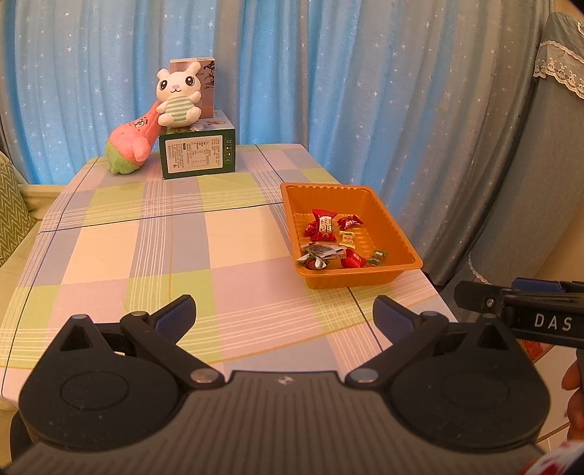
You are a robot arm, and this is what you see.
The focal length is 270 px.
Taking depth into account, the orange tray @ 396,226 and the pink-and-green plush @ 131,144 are 69.4 centimetres apart.
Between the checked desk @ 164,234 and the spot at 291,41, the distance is 76.7 centimetres.
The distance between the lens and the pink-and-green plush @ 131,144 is 64.4 centimetres.
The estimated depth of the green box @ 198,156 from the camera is 68.2 centimetres.
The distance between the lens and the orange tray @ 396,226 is 49.2 centimetres.
